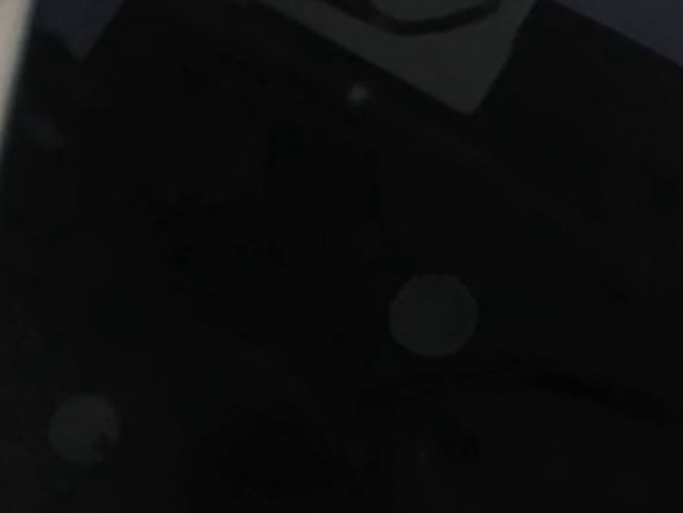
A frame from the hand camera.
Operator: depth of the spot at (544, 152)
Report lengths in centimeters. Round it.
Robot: 11 cm.
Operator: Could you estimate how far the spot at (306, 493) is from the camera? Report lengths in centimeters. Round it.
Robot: 10 cm.
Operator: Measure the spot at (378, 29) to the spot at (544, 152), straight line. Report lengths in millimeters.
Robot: 19 mm.
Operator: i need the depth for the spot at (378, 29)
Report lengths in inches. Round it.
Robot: 4 in.
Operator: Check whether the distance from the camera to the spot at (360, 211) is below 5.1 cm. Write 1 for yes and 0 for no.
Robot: 0
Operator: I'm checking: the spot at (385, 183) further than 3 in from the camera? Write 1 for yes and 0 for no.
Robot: 1
